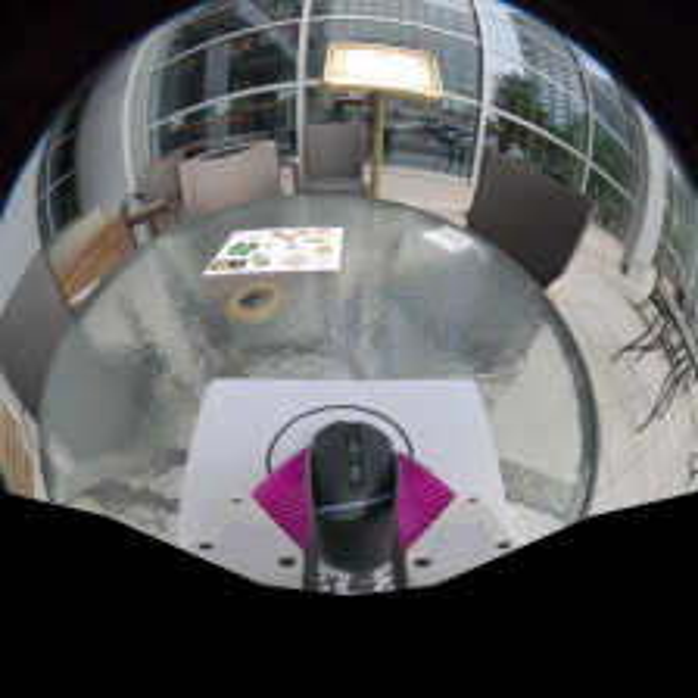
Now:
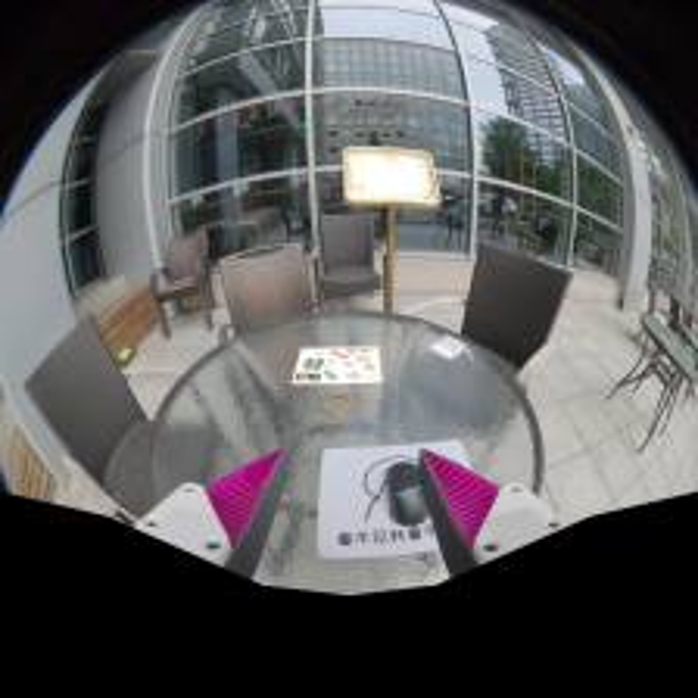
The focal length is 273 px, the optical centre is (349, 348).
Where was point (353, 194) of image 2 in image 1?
[335, 79]
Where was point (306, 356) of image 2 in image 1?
[237, 241]
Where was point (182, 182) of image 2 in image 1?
[163, 109]
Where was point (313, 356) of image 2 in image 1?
[245, 240]
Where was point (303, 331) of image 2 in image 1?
[249, 217]
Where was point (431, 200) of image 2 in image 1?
[431, 92]
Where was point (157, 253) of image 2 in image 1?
[132, 180]
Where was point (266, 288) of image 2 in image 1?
[229, 189]
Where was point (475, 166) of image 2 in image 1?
[483, 97]
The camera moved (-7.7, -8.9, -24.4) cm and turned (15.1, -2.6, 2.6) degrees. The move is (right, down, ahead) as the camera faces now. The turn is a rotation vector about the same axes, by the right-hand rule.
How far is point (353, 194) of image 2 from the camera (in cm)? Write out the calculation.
Match in image 1: (335, 79)
Lens distortion: too large to triangulate
Depth ≈ 104.1 cm
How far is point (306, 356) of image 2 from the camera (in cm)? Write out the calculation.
Match in image 1: (237, 241)
Lens distortion: too large to triangulate
Depth ≈ 74.4 cm
